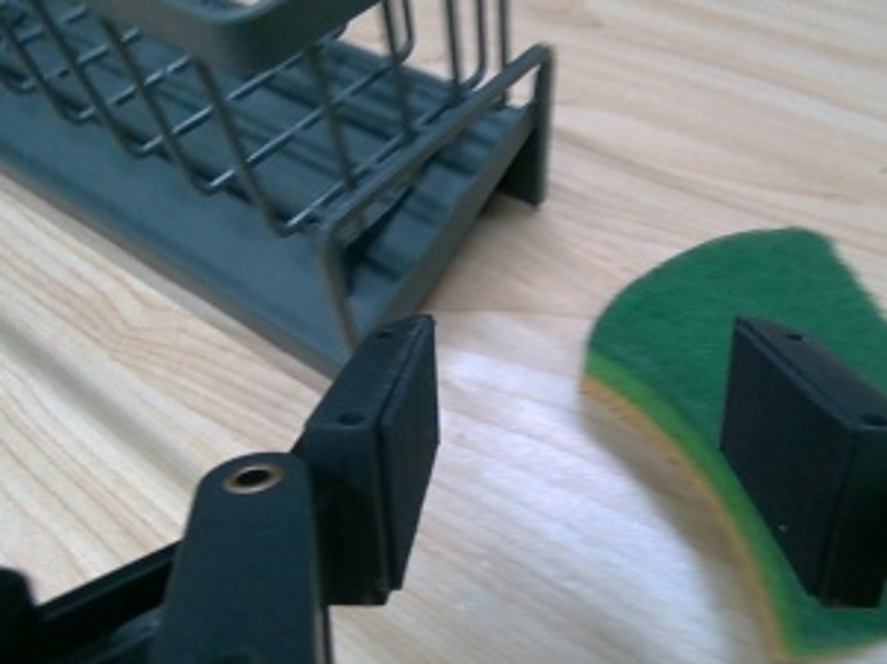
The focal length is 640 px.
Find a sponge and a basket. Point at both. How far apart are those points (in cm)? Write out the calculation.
Sponge: pixel (770, 274), depth: about 16.7 cm
Basket: pixel (248, 101), depth: about 20.3 cm
Difference in the image plane: about 16.4 cm
Depth difference = 20.3 - 16.7 = 3.6 cm
Total distance = sqrt(difference in the image plane^2 + depth difference^2) = sqrt(16.4^2 + 3.6^2) = 16.8 cm
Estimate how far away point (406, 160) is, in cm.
14.9
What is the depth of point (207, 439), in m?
0.170
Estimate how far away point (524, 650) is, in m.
0.141
